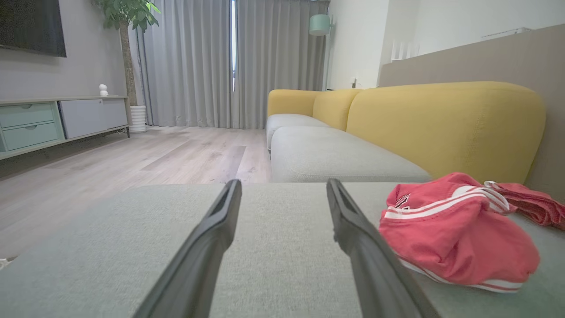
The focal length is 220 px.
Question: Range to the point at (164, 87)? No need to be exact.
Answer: about 3.5 m

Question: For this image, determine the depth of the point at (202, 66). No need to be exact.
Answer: about 3.5 m

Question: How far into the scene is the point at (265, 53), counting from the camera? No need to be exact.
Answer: about 3.5 m

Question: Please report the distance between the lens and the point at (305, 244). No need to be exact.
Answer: about 0.3 m

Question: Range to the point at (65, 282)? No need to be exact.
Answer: about 0.2 m

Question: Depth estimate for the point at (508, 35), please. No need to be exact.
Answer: about 0.8 m

